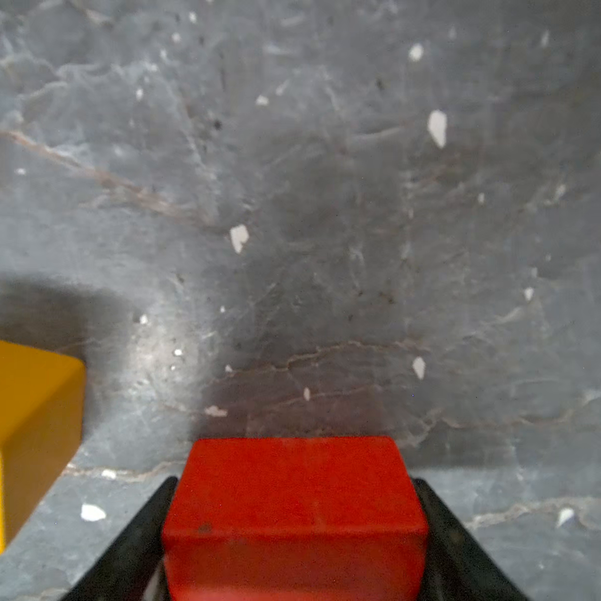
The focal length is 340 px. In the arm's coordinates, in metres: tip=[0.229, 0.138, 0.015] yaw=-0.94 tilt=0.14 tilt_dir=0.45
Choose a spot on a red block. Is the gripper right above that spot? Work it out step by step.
Red block: at (296, 520)
Going straight down, the gripper lands at: (306, 493)
Offset right in the image ≈ -0.003 m
Offset up in the image ≈ 0.012 m (measured in the arm's xy plane; from this camera angle, the point appears below the landing spot)
Image right, in the arm's axes = (cos(yaw), sin(yaw)) = (cos(-0.94), sin(-0.94)) = (0.590, -0.808)
Image up, in the arm's axes = (-sin(yaw), cos(yaw)) = (0.808, 0.590)
Move = offset right × image right + offset up × image up = -0.003 × (0.590, -0.808) + 0.012 × (0.808, 0.590) = (0.008, 0.010) m
New position = tip + move = (0.229, 0.138) + (0.008, 0.010) = (0.237, 0.148) m
Length of the move = √(0.008² + 0.010²) = 0.013 m
Lined up (within 0.02 m)? 0.013 < 0.02, so yes
